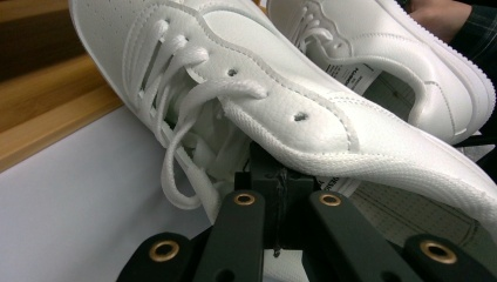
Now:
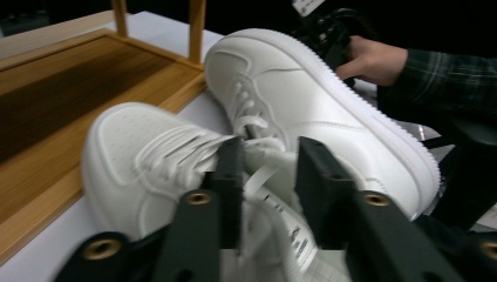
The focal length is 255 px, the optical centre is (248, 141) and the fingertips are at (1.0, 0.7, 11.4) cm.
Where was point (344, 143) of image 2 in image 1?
[405, 52]
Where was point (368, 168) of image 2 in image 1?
[428, 73]
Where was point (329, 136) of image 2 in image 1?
[393, 46]
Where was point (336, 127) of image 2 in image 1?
[400, 39]
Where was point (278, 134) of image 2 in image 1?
[343, 44]
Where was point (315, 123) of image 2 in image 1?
[381, 35]
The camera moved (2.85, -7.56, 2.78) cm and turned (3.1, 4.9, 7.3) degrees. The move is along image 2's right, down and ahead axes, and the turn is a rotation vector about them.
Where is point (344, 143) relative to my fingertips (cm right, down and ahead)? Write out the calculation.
Match in image 1: (405, 52)
Lens distortion: small
With the camera's turn undone = (405, 52) rotated by (-3.1, -4.9, -7.3) degrees = (363, 54)
Shift in y = 54 - 143 = -89 px
Pixels from centre = 54 - 141 = -87 px
Depth = (focal length × move down - pixels from centre × move ahead) / shift = (255 × (-7.56) - (-87) × 2.78) / (-89) = (-1927.8 - (-241.86)) / (-89) = -1685.94 / (-89) = 18.9 cm
Right of the camera = (x - centre x) × depth / focal length = (344 - 248) × 18.9 / 255 = 7.1 cm
Down from the camera = (y - centre y) × depth / focal length = (143 - 141) × 18.9 / 255 = 0.1 cm
Offset = (right, down, depth) - fingertips = (7.1, 0.1, 18.9) - (1.0, 0.7, 11.4) = (6.1, -0.6, 7.5) cm
Would the fingertips close on that exact spot? no
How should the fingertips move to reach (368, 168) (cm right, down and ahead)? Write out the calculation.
Match in image 1: (428, 73)
Lens distortion: small
With the camera's turn undone = (428, 73) rotated by (-3.1, -4.9, -7.3) degrees = (387, 71)
Shift in y = 71 - 168 = -97 px
Pixels from centre = 71 - 141 = -70 px
Depth = (focal length × move down - pixels from centre × move ahead) / shift = (255 × (-7.56) - (-70) × 2.78) / (-97) = (-1927.8 - (-194.6)) / (-97) = -1733.2 / (-97) = 17.9 cm
Right of the camera = (x - centre x) × depth / focal length = (368 - 248) × 17.9 / 255 = 8.4 cm
Down from the camera = (y - centre y) × depth / focal length = (168 - 141) × 17.9 / 255 = 1.9 cm
Offset = (right, down, depth) - fingertips = (8.4, 1.9, 17.9) - (1.0, 0.7, 11.4) = (7.4, 1.2, 6.5) cm
Would the fingertips close on that exact spot? no
